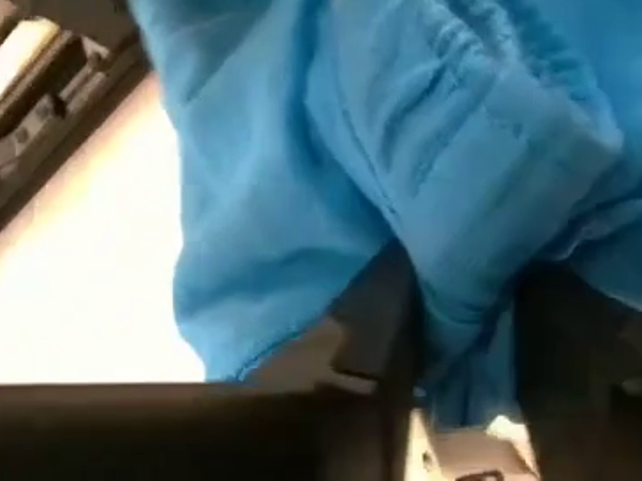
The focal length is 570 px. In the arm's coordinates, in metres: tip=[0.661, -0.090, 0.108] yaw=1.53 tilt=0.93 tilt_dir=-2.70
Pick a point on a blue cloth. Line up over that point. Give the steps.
Blue cloth: at (568, 67)
Where the gripper would land: (454, 263)
Error right in the image ≈ 0.029 m
Error up in the image ≈ 0.028 m
Image right, in the arm's axes = (cos(yaw), sin(yaw)) = (cos(1.53), sin(1.53)) = (0.041, 0.999)
Image up, in the arm's axes = (-sin(yaw), cos(yaw)) = (-0.999, 0.041)
Move = error right × image right + error up × image up = 0.029 × (0.041, 0.999) + 0.028 × (-0.999, 0.041) = (-0.027, 0.030) m
New position = tip + move = (0.661, -0.090) + (-0.027, 0.030) = (0.634, -0.060) m
Distance to move = √((-0.027)² + 0.030²) = 0.040 m
Lined up before the move (within 0.02 m)? 0.040 ≥ 0.02, so no
